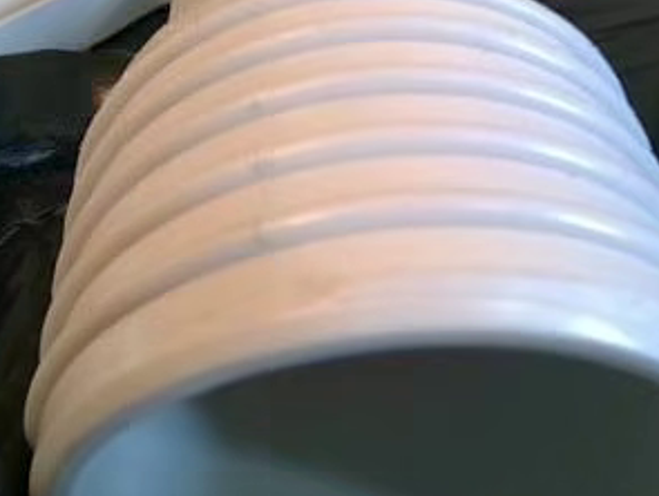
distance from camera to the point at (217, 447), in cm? 7.3 centimeters.
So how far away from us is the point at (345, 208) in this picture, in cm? 5.2 centimeters.
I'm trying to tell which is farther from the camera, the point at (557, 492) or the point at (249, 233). The point at (557, 492).
